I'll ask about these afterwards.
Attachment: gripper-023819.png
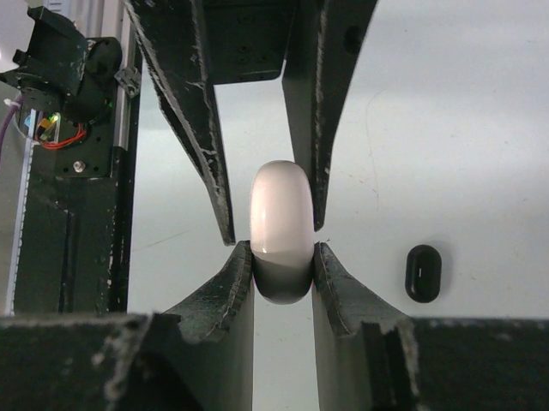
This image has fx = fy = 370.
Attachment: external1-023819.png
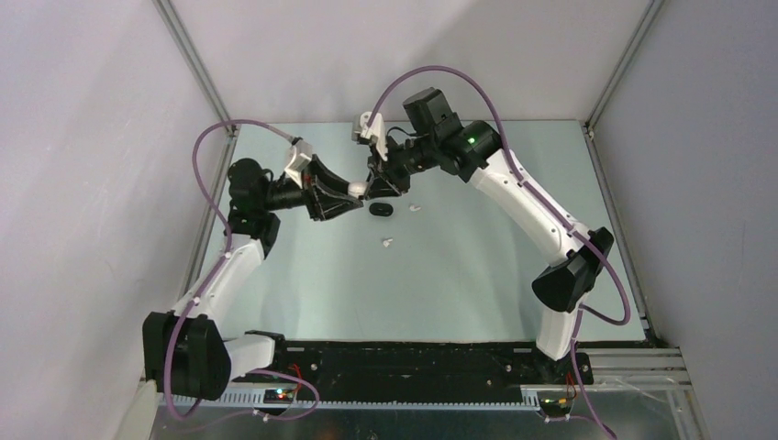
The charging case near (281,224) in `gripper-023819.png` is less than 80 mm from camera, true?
No.

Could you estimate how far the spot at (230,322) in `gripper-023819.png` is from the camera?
73 mm.

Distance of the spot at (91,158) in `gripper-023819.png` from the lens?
479 mm.

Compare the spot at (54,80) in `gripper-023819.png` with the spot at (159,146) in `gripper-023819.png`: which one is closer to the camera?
The spot at (54,80) in `gripper-023819.png`.

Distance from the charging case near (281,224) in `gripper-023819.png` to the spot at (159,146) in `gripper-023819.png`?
404 mm.

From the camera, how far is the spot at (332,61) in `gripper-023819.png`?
127 mm.

